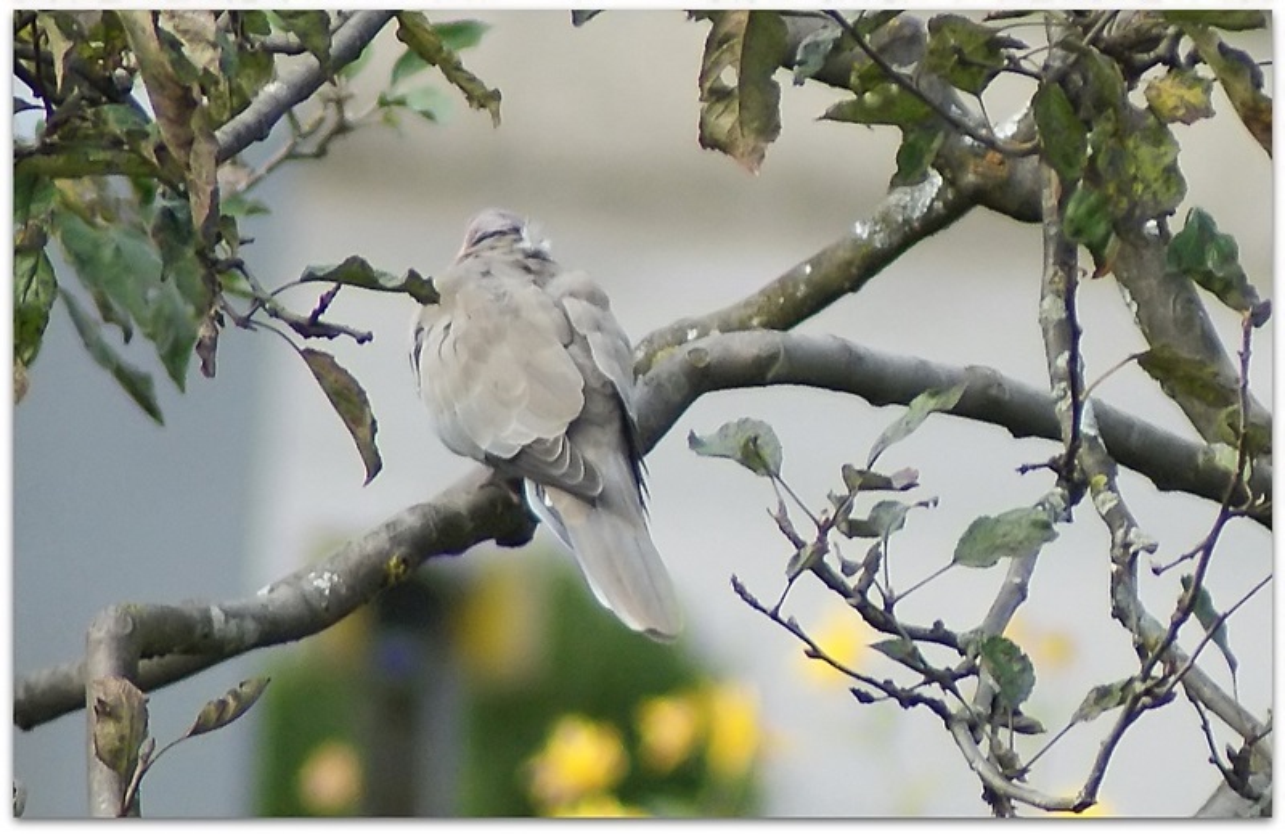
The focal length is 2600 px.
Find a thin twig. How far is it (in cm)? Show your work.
Position in the image: (929, 100)
Endpoints: (824, 13), (1030, 155)
Size in pixels = √((1030 - 824)² + (155 - 13)²) = 250 px
True size ≈ 13.7 cm
Depth = focal length · true size / size in pixels = 2600 · 13.7 / 250 = 142.5 cm
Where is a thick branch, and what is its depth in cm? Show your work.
Position in the image: (506, 515)
Endpoints: (24, 678), (1268, 476)
Size in pixels = √((1268 - 24)² + (678 - 476)²) = 1260 px
True size ≈ 83.1 cm
Depth = focal length · true size / size in pixels = 2600 · 83.1 / 1260 = 171.5 cm
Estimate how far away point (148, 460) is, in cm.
205.9
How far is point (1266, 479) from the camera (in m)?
1.599
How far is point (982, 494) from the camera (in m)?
1.986
